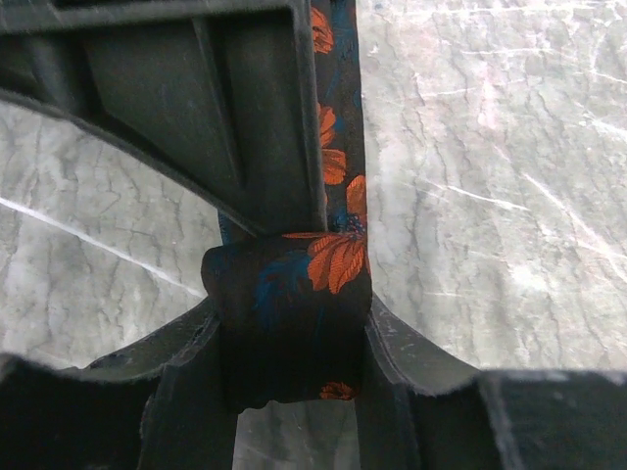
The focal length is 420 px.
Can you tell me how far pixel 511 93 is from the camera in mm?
177

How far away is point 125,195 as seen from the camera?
0.168 m

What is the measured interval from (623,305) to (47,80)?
0.194 meters

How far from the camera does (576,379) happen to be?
0.109ft

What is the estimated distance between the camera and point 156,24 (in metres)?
0.100

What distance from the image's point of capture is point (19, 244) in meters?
0.163

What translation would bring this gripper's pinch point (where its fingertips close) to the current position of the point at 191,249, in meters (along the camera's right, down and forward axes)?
(-0.042, -0.013, 0.012)

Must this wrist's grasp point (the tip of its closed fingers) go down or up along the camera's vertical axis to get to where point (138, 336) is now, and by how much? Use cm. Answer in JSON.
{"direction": "down", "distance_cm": 1.8}

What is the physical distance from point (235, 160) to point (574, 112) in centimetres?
14.6

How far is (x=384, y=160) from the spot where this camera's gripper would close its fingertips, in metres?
0.062

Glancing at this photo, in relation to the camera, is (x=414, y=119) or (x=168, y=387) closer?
(x=168, y=387)

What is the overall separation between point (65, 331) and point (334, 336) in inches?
4.20

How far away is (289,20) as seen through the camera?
0.098 metres

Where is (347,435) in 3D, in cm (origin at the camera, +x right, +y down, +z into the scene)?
(1.1, 6.7, 14.1)

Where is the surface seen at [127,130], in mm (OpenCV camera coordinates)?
(-50, -28, 113)

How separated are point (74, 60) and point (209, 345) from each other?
0.075 metres

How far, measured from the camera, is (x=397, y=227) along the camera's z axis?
16.2 centimetres

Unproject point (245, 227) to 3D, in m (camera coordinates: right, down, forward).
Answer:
(-0.021, -0.002, 0.132)

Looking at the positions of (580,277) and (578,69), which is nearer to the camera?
(580,277)

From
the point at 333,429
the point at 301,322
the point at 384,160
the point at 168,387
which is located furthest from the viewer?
the point at 384,160

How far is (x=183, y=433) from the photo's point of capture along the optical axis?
0.230ft

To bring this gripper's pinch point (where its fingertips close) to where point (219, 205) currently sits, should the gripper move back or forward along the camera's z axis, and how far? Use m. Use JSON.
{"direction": "back", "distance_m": 0.023}

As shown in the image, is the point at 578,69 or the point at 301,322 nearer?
the point at 301,322

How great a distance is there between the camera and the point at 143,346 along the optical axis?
85 mm

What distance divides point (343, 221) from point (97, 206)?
0.332 ft

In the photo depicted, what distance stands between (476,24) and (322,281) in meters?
0.151

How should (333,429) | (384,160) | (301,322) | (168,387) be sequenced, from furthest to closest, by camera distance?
(384,160) > (333,429) > (301,322) > (168,387)
